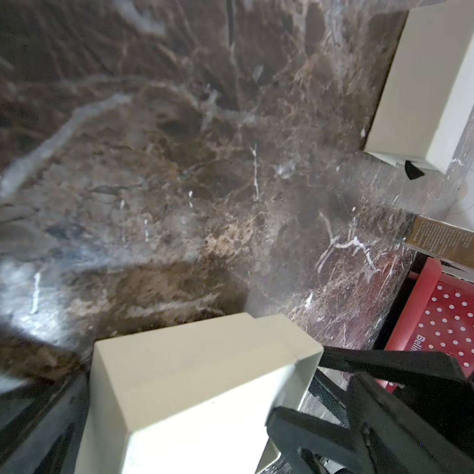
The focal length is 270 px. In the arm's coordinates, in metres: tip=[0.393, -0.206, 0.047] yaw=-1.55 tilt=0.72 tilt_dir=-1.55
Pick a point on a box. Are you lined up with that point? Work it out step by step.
Box: at (188, 390)
Where the gripper would land, going straight down: (215, 387)
Error right in the picture ≈ -0.011 m
Error up in the picture ≈ 0.006 m
Picture right, in the arm's axes = (cos(yaw), sin(yaw)) = (cos(-1.55), sin(-1.55)) = (0.021, -1.000)
Picture up, in the arm's axes = (-sin(yaw), cos(yaw)) = (1.000, 0.021)
Move = error right · picture right + error up · picture up = -0.011 · (0.021, -1.000) + 0.006 · (1.000, 0.021) = (0.006, 0.011) m
New position = tip + move = (0.393, -0.206) + (0.006, 0.011) = (0.399, -0.195) m
Distance to move = √(0.006² + 0.011²) = 0.013 m
Lined up (within 0.02 m)? 0.013 < 0.02, so yes
